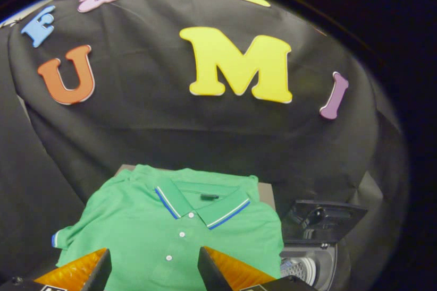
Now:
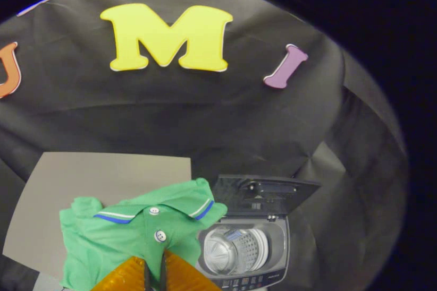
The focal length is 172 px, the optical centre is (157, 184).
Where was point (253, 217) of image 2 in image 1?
[309, 246]
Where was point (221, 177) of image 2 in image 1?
[298, 202]
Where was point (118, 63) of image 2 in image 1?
[197, 87]
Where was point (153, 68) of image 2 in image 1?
[229, 95]
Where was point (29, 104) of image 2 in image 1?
[99, 117]
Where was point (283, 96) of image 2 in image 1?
[333, 127]
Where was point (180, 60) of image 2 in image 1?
[253, 89]
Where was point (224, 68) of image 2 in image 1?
[289, 100]
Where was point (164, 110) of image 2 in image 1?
[235, 139]
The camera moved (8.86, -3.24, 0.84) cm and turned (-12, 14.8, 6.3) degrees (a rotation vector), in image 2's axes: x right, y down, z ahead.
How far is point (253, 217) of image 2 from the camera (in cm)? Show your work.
Same point in image 1: (309, 246)
Lens distortion: too large to triangulate
Depth by eye ≈ 50.5 cm
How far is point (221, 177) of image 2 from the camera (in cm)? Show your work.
Same point in image 1: (298, 202)
Lens distortion: too large to triangulate
Depth by eye ≈ 37.6 cm
